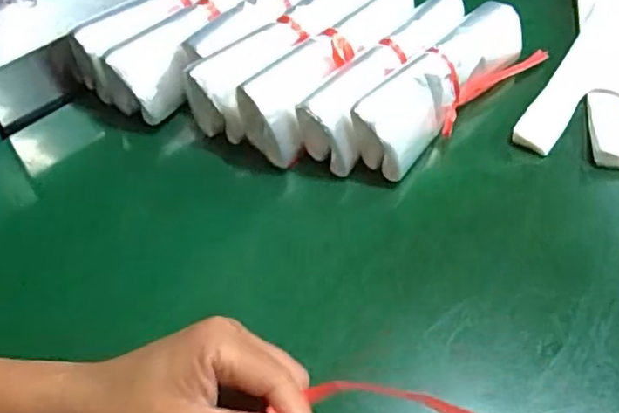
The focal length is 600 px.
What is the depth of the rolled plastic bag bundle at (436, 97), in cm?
52.2
